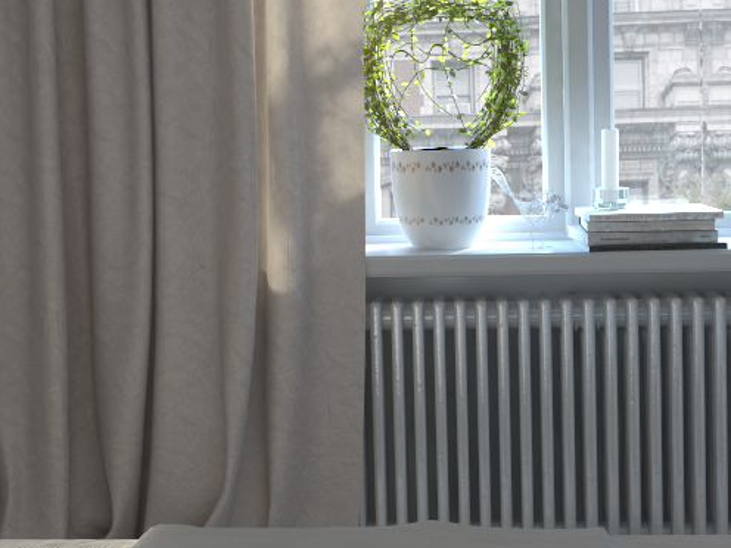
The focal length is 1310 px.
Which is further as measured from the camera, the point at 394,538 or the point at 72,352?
the point at 72,352

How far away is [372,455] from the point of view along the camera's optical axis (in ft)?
9.46

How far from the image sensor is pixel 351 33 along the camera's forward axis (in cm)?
256

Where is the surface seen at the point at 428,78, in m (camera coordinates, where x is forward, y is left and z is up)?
(2.90, -0.14, 0.44)

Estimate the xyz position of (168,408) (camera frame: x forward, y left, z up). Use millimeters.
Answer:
(2603, 391, -267)

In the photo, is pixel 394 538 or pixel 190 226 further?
pixel 190 226

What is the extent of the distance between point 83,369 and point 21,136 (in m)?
0.49

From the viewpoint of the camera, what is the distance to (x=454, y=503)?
2.88 metres

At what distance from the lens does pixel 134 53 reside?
100 inches

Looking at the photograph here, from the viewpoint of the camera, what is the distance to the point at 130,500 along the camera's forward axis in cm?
262

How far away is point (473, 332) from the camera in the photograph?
9.30 feet

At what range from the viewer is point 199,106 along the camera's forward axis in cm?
258

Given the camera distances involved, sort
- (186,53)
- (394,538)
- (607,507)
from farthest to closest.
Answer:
1. (607,507)
2. (186,53)
3. (394,538)

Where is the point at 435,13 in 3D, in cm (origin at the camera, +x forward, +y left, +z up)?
(274, -15, 55)

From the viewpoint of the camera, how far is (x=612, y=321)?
8.74ft

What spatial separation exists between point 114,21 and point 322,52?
0.42m

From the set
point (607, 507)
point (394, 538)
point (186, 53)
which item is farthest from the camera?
point (607, 507)

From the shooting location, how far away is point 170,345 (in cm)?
259

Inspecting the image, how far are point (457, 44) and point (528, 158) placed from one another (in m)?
0.30

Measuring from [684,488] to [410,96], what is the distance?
40.8 inches

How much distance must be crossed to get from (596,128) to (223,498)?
113 cm

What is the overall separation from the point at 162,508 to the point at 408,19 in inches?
43.9

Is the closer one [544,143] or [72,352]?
[72,352]
